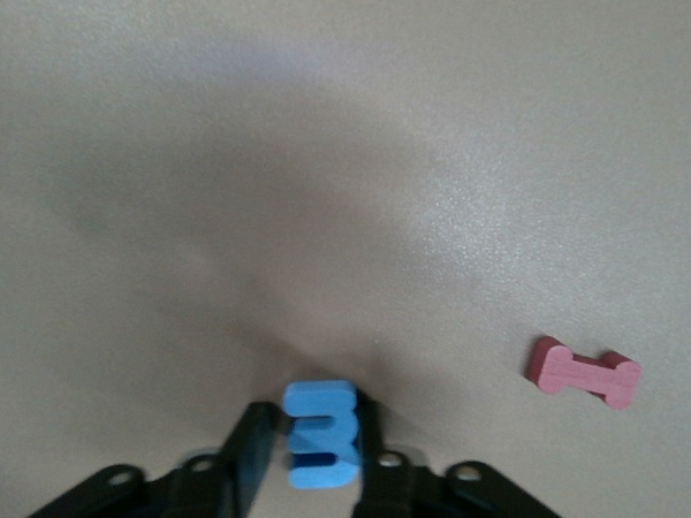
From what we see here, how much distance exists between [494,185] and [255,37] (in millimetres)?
85

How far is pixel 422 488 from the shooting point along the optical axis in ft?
0.352

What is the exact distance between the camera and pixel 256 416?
145 millimetres

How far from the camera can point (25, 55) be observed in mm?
132

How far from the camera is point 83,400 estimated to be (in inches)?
5.95

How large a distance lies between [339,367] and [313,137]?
0.075m

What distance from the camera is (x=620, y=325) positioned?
146mm

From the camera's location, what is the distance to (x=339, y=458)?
0.146 meters

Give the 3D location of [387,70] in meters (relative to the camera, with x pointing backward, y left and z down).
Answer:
(-0.133, -0.013, -0.056)

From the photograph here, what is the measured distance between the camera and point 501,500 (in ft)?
0.323

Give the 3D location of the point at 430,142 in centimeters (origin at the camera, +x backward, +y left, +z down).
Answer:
(-13.6, -2.6, -3.6)

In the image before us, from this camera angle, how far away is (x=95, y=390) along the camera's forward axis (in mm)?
151

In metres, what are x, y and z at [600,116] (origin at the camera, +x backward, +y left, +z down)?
(-0.135, -0.077, -0.043)

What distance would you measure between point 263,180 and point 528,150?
0.268ft

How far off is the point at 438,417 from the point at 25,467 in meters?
0.147

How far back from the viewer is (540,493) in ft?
0.515

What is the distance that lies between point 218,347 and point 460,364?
0.265 ft
